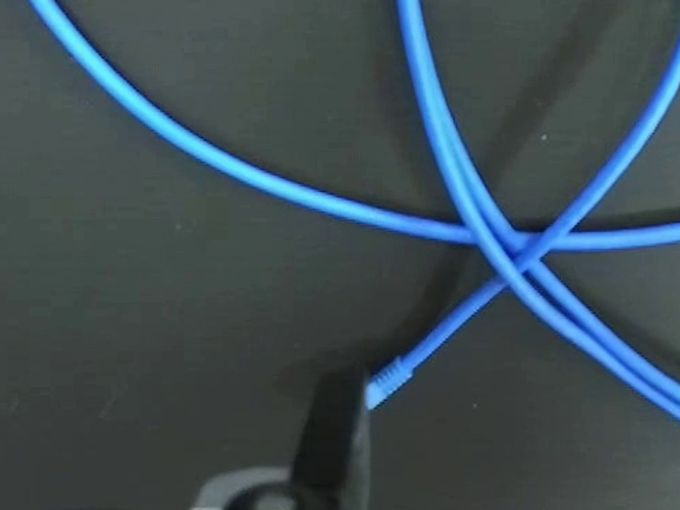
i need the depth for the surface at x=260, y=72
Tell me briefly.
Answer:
The camera depth at the surface at x=260, y=72 is 32.3 centimeters.
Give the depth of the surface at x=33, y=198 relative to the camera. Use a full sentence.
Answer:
From the viewpoint of this photo, the surface at x=33, y=198 is 34.8 centimeters away.
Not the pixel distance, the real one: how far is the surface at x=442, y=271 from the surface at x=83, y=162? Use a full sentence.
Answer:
The 3D distance between the surface at x=442, y=271 and the surface at x=83, y=162 comes to 12.4 centimeters.
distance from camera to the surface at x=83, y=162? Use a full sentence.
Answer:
The picture puts the surface at x=83, y=162 at a depth of 34.1 centimeters.
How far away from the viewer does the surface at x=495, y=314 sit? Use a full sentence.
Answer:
The camera is separated from the surface at x=495, y=314 by 36.3 centimeters.
